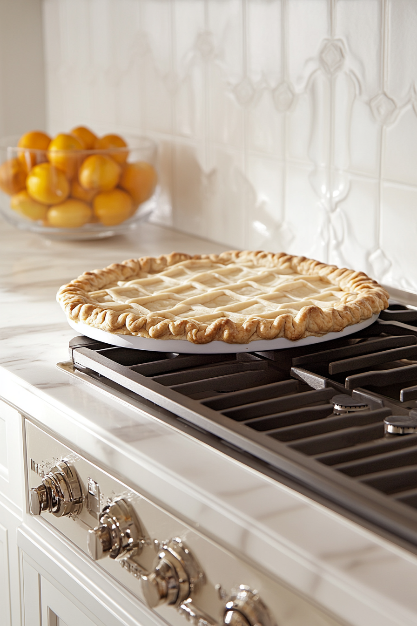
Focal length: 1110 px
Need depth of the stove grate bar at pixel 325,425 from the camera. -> Roughly 0.791 m
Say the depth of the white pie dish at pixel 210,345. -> Roughly 0.937 m
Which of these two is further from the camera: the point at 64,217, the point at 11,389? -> The point at 64,217
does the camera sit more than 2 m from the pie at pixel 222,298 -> No
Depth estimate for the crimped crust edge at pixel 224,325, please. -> Roughly 0.930 m
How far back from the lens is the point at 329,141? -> Roughly 1.193 m
